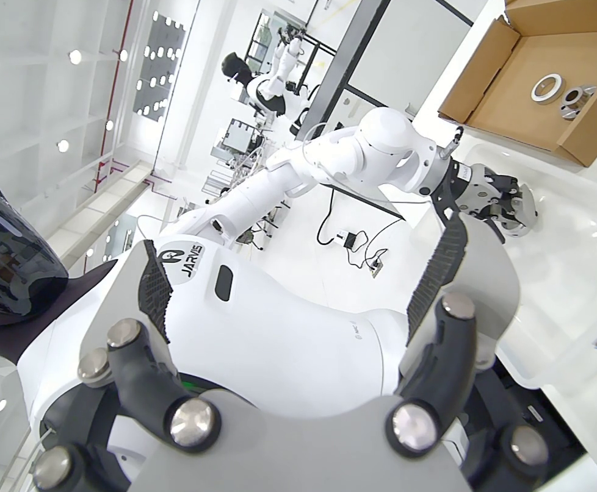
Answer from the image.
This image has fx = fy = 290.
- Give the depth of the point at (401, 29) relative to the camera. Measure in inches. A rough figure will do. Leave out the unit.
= 34
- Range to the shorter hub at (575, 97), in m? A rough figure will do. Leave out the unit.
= 0.39
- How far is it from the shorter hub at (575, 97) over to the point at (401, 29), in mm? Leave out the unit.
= 676
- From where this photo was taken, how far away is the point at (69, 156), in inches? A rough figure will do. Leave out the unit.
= 208
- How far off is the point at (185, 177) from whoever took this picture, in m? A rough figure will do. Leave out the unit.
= 6.23
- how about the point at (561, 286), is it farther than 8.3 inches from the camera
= yes
